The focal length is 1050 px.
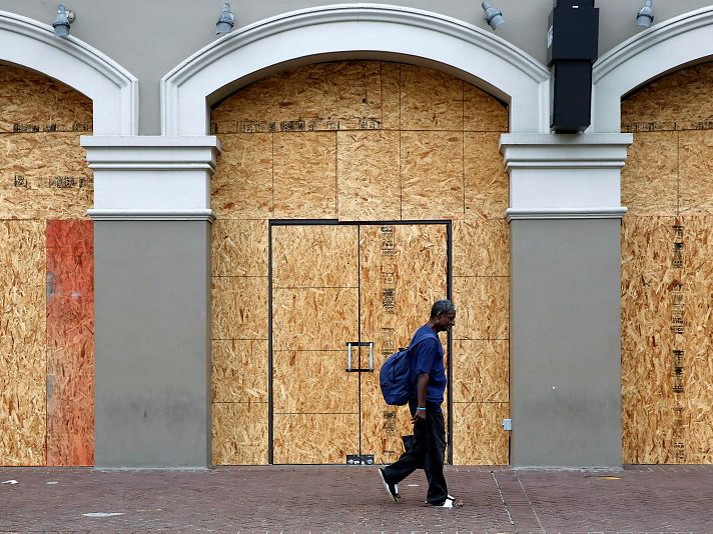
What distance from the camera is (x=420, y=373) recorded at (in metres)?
8.61

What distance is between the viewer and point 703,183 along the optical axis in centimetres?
1142

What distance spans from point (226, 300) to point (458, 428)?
2.89 m

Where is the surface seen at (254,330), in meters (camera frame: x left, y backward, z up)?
(1.11, -11.51, -0.70)

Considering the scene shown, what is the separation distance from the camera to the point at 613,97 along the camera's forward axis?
36.2 feet

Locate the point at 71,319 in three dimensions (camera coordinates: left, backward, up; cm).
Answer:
(311, -1150, -57)

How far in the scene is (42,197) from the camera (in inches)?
457

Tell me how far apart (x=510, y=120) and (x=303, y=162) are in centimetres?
229

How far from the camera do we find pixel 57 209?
1157cm

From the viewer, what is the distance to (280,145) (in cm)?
1157

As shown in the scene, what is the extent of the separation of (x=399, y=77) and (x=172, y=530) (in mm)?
5730

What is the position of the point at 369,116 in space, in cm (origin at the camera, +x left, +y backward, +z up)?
(-14, -1155, 166)

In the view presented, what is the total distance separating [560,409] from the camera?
1097 centimetres

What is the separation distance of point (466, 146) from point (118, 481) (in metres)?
5.07

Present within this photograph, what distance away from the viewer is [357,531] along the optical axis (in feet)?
26.0

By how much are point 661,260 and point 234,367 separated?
4.80 metres

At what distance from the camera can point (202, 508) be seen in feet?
29.3

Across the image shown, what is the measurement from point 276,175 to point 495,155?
7.89 feet
